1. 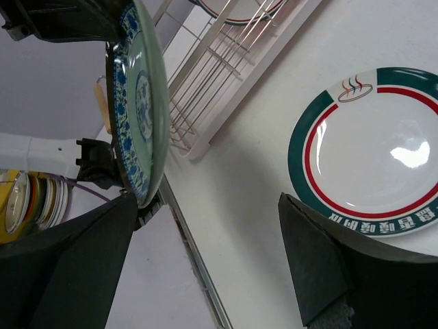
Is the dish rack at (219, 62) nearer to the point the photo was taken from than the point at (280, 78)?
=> nope
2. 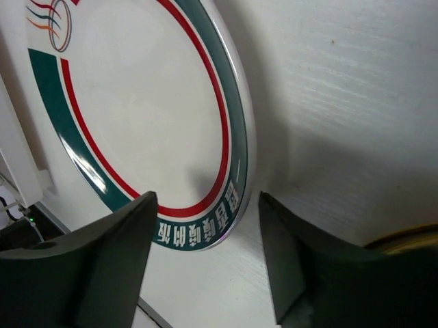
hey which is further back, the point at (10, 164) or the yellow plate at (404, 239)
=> the point at (10, 164)
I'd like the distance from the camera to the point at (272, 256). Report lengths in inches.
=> 4.2 inches from the camera.
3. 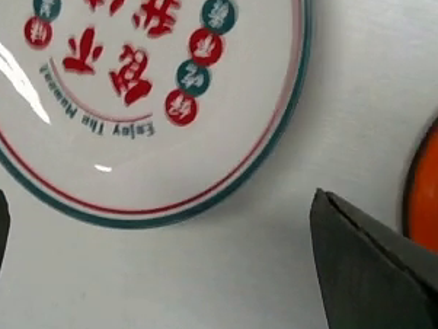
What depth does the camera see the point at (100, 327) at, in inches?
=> Roughly 13.8 inches.
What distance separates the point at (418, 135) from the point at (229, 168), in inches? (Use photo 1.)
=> It comes to 10.5 inches.
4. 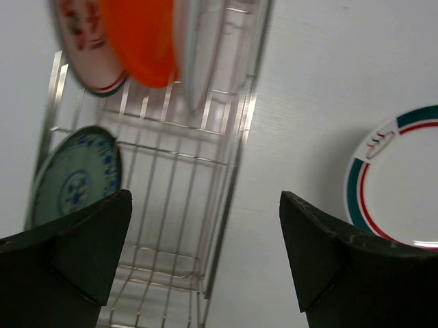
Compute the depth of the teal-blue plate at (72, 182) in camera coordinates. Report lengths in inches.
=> Around 11.0 inches.
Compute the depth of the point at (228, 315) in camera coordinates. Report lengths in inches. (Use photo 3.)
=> I'd estimate 12.4 inches.
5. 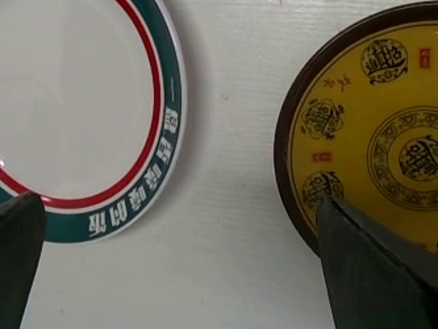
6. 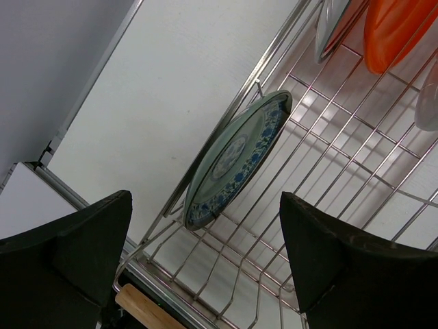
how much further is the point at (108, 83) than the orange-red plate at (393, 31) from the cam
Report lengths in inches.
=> 6.2 inches more distance.
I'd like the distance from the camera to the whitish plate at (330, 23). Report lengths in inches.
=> The whitish plate at (330, 23) sits about 6.1 inches away.
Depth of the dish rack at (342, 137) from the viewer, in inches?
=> Depth: 12.2 inches.
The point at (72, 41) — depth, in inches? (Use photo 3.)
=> 12.0 inches.
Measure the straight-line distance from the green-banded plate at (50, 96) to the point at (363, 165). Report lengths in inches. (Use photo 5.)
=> About 7.9 inches, straight-line.
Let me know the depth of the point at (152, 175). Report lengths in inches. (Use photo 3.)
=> It's about 11.8 inches away.
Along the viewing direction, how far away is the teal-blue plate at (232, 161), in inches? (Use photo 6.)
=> Approximately 10.5 inches.
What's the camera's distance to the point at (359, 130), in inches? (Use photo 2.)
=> 4.2 inches.
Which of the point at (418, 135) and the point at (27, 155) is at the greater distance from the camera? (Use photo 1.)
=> The point at (27, 155) is the more distant one.
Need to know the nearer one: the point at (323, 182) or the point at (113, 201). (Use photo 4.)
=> The point at (113, 201), it seems.
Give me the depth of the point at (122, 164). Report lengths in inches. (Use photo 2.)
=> It's 8.8 inches away.
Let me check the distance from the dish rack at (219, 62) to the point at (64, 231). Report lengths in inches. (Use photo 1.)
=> Estimated: 20.0 inches.
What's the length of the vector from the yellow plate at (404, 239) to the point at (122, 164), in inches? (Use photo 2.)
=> They're about 7.7 inches apart.
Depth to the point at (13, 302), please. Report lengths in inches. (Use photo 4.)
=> Estimated at 2.6 inches.
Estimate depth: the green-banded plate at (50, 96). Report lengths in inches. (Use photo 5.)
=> The depth is 13.2 inches.
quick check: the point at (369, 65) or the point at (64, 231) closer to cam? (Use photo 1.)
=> The point at (64, 231) is closer.
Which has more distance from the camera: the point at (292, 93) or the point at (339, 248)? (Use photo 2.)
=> The point at (292, 93) is the more distant one.
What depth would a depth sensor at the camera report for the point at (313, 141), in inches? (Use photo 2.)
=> Estimated at 4.7 inches.
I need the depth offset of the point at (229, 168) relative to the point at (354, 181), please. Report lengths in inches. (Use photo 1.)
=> I'd say 5.5 inches.
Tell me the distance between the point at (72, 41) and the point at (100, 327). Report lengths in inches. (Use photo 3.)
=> Somewhere around 6.8 inches.
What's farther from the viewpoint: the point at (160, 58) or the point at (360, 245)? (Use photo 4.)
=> That would be the point at (160, 58).
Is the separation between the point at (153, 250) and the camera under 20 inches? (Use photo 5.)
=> yep
